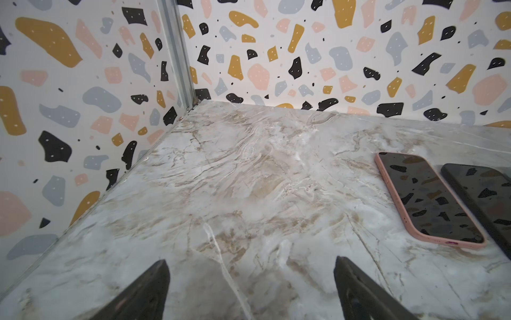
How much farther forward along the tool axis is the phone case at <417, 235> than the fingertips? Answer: Roughly 0.084 m.
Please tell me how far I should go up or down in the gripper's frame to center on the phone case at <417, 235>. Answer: 0.063 m down.
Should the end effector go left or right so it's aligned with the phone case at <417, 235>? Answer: Right.
